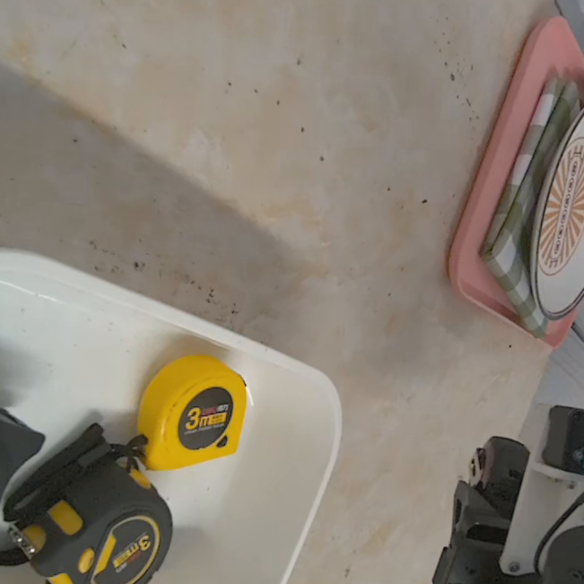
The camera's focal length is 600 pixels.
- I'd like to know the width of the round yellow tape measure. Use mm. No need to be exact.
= 59
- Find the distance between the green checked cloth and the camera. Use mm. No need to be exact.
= 506
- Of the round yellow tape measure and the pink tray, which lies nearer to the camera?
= round yellow tape measure
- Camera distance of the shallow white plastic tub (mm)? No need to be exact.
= 268
